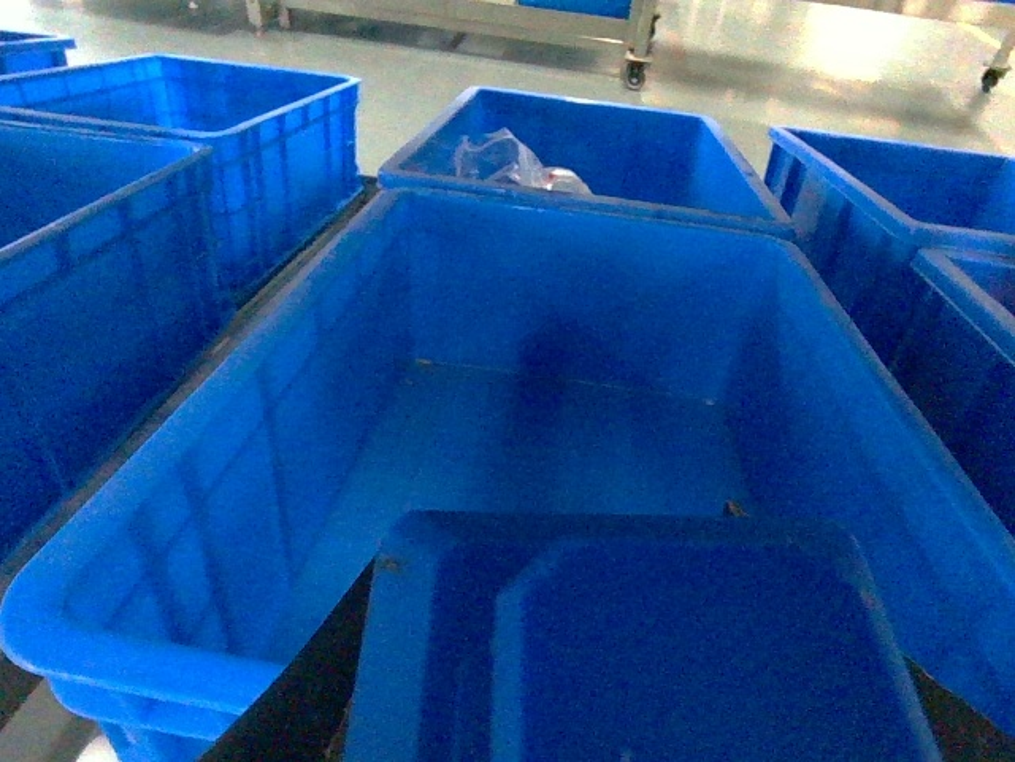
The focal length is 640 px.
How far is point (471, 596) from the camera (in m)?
0.07
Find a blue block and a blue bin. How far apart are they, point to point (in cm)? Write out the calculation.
Blue block: pixel (481, 356), depth ≈ 58.5 cm
Blue bin: pixel (279, 126), depth ≈ 70.2 cm
Difference across the image ≈ 35.0 cm
Depth difference = 70.2 − 58.5 = 11.7 cm
Distance = √(difference across the image² + depth difference²) = √(35.0² + 11.7²) = 36.9 cm
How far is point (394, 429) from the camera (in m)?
0.51
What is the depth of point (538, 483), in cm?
48.2
